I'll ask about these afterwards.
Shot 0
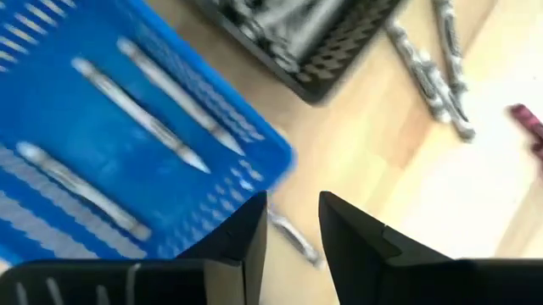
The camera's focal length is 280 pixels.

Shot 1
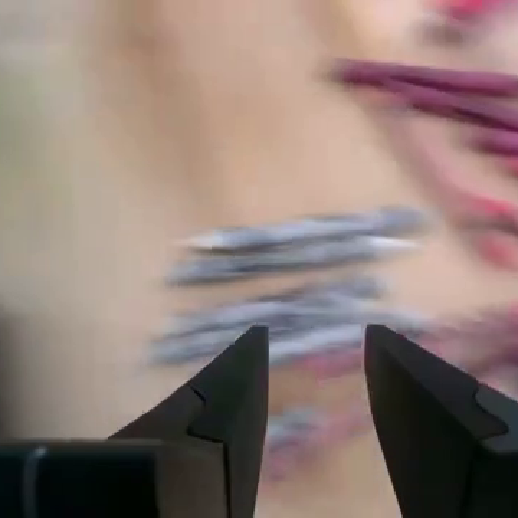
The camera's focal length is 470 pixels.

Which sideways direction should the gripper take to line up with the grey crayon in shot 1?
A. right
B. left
A

